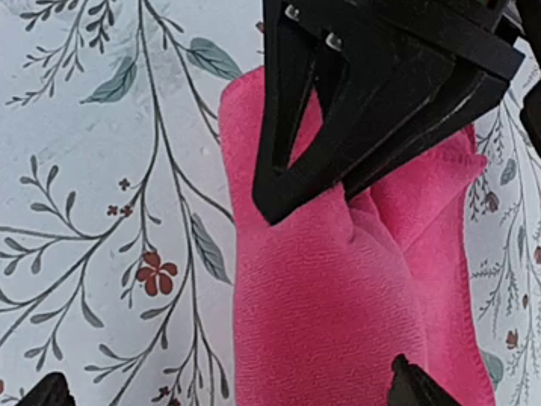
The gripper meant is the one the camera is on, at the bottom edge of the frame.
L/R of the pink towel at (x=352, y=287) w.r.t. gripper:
Right.
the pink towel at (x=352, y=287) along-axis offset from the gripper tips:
4 centimetres.
